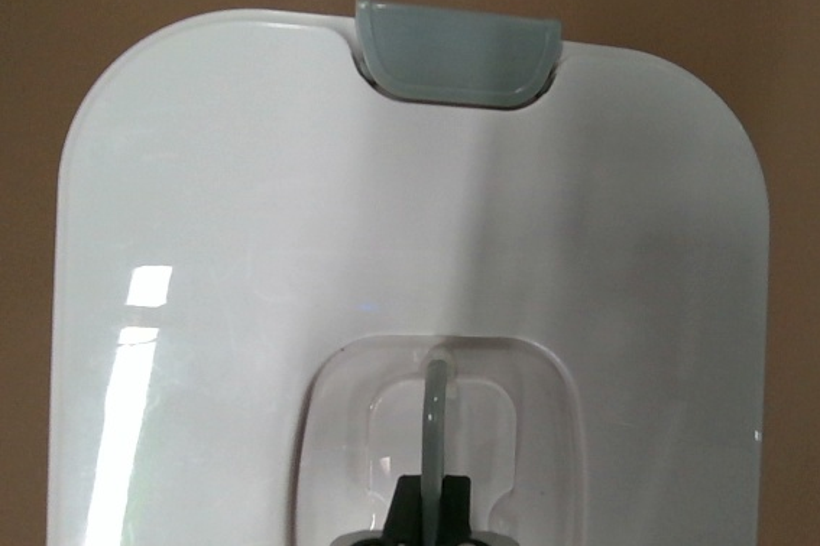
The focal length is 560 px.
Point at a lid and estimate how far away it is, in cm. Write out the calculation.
Location: (219, 236)
Edge pixels: (54, 322), (765, 337)
Size in pixels = √((765 − 54)² + (337 − 322)²) = 711 px
Physical size ≈ 25.0 cm
Distance from the camera = focal length × physical size ÷ size in pixels = 560 × 25.0 ÷ 711 = 19.7 cm
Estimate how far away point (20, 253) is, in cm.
31.8
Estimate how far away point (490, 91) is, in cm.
19.5
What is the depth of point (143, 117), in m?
0.179
